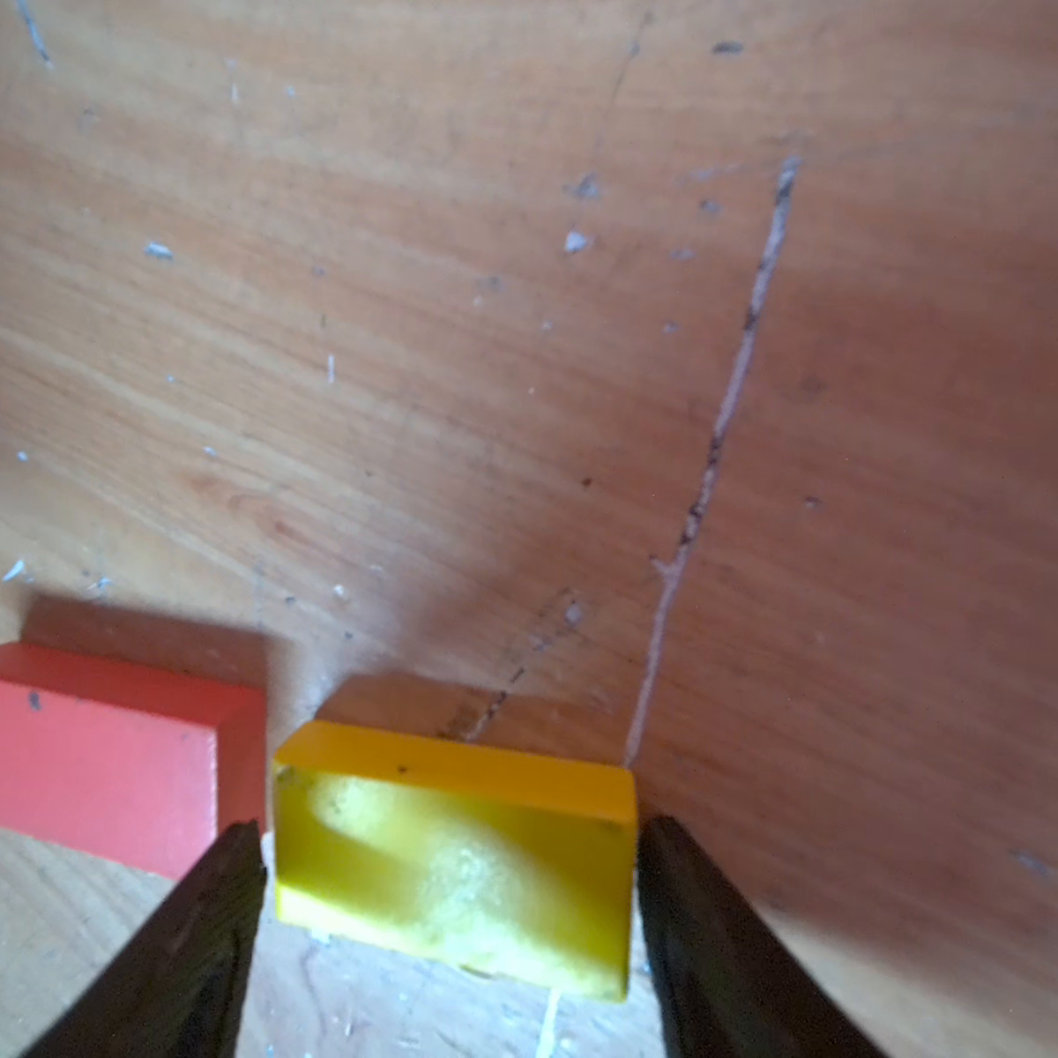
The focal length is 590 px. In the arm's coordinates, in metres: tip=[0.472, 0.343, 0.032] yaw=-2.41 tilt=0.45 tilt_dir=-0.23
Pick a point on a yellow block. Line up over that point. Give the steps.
Yellow block: at (448, 861)
Where the gripper would land: (458, 857)
Offset right in the image ≈ 0.000 m
Offset up in the image ≈ 0.003 m
Image right, in the arm's axes = (cos(yaw), sin(yaw)) = (cos(-2.41), sin(-2.41)) = (-0.744, -0.668)
Image up, in the arm's axes = (-sin(yaw), cos(yaw)) = (0.668, -0.744)
Move = offset right * image right + offset up * image up = 0.000 * (-0.744, -0.668) + 0.003 * (0.668, -0.744) = (0.002, -0.002) m
New position = tip + move = (0.472, 0.343) + (0.002, -0.002) = (0.474, 0.341) m
Length of the move = sqrt(0.002^2 + (-0.002)^2) = 0.003 m
Lined up already (within 0.02 m)? 0.003 < 0.02, so yes
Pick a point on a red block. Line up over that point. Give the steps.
Red block: at (83, 741)
Where the gripper would land: (458, 857)
Offset right in the image ≈ -0.071 m
Offset up in the image ≈ 0.010 m
Image right, in the arm's axes = (cos(yaw), sin(yaw)) = (cos(-2.41), sin(-2.41)) = (-0.744, -0.668)
Image up, in the arm's axes = (-sin(yaw), cos(yaw)) = (0.668, -0.744)
Move = offset right * image right + offset up * image up = -0.071 * (-0.744, -0.668) + 0.010 * (0.668, -0.744) = (0.060, 0.040) m
New position = tip + move = (0.472, 0.343) + (0.060, 0.040) = (0.532, 0.383) m
Length of the move = sqrt(0.060^2 + 0.040^2) = 0.072 m
Lined up already (within 0.02 m)? 0.072 >= 0.02, so no
